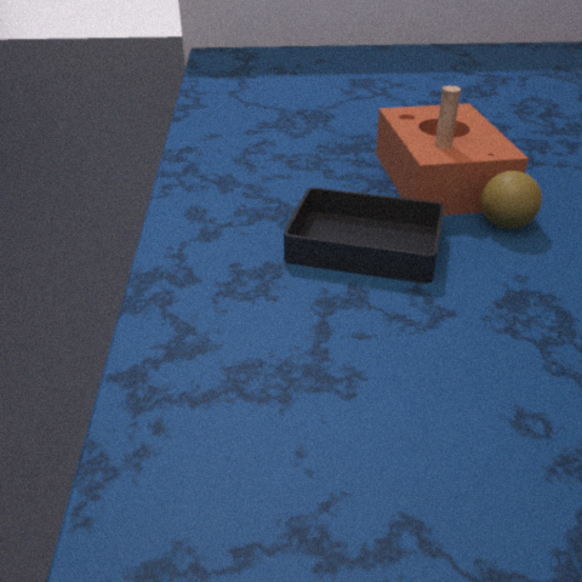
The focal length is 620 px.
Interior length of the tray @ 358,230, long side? 99 millimeters
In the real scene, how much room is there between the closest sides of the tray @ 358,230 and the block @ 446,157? 12 millimeters
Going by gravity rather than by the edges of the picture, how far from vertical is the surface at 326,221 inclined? 90 degrees
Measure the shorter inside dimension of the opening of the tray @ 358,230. 70 millimeters
